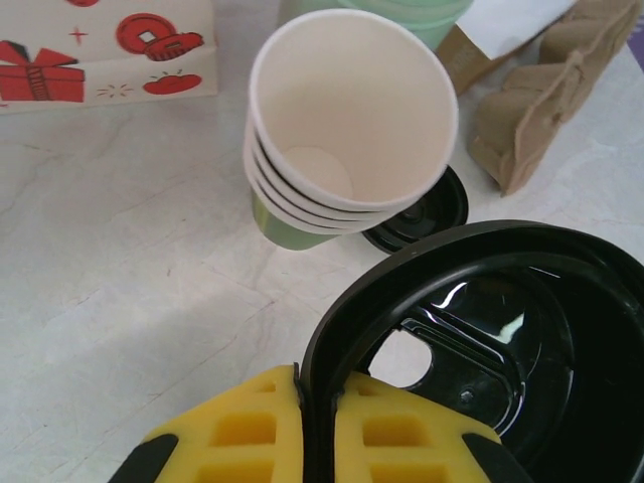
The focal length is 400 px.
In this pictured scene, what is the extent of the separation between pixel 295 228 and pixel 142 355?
14.4 cm

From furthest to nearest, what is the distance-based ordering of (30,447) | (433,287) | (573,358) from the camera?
(30,447) → (573,358) → (433,287)

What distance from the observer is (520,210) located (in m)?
0.357

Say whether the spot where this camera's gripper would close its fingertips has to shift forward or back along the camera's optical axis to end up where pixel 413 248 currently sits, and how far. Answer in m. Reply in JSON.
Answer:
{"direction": "back", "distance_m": 0.017}

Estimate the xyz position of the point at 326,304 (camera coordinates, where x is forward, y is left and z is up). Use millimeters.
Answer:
(298, -8, -46)

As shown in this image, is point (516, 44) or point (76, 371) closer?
point (76, 371)

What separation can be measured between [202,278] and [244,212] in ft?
0.188

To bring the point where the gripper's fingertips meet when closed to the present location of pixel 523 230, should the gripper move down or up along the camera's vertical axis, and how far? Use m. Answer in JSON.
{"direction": "up", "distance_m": 0.037}

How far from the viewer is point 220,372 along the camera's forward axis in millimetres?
271

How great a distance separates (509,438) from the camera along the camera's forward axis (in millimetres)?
113

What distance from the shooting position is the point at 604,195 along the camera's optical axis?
384 millimetres

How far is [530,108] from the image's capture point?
0.277 m

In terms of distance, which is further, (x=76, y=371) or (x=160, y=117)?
(x=160, y=117)

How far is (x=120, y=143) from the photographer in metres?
0.289

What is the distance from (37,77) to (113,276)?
13.1 cm

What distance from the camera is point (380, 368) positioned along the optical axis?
11.69 inches

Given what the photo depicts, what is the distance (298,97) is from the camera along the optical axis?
198 mm

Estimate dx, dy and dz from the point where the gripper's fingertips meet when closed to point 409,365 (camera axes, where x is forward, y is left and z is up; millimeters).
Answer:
(209, -70, -59)

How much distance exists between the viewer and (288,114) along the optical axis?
8.27 inches

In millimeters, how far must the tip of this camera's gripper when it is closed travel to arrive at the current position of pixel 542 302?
62

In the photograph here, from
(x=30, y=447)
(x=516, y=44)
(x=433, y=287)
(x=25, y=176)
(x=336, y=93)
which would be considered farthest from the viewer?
(x=516, y=44)

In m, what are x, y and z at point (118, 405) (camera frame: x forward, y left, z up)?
(0.253, 0.128, -0.105)

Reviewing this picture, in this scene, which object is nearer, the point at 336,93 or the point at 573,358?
the point at 573,358

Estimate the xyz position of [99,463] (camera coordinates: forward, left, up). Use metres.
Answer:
(0.244, 0.135, -0.138)

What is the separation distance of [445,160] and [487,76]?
0.899ft

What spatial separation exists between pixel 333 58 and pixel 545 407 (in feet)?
0.509

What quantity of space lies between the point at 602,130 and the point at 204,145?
39.6 cm
